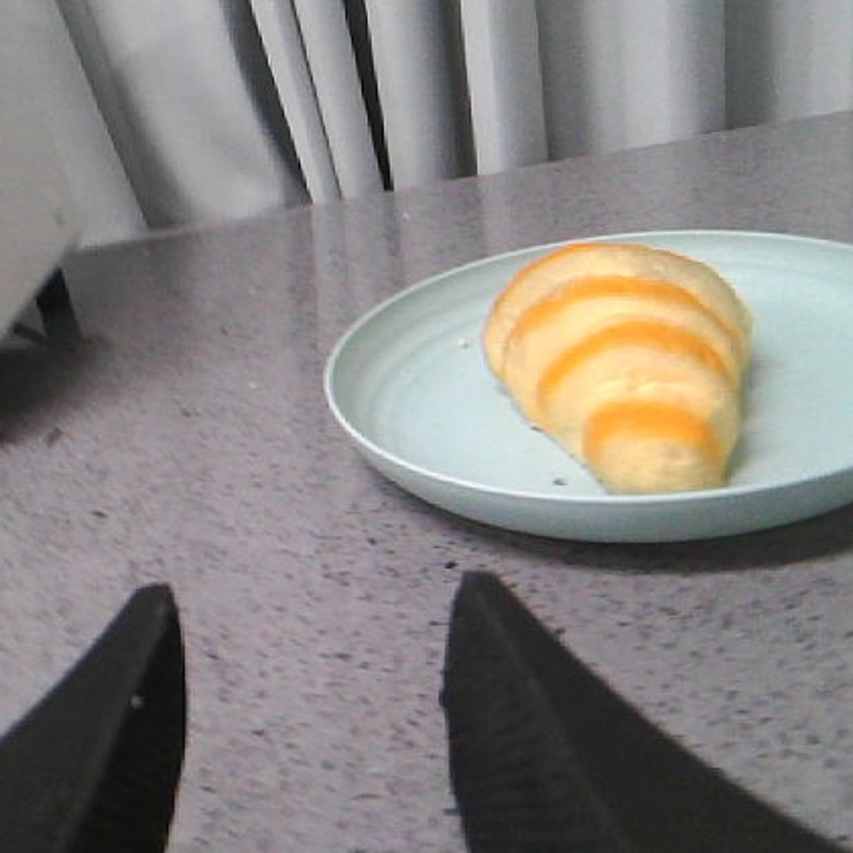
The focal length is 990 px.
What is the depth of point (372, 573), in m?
0.28
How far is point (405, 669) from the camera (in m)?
0.24
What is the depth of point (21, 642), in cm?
27.9
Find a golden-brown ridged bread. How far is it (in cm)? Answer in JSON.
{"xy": [618, 342], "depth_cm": 28.9}
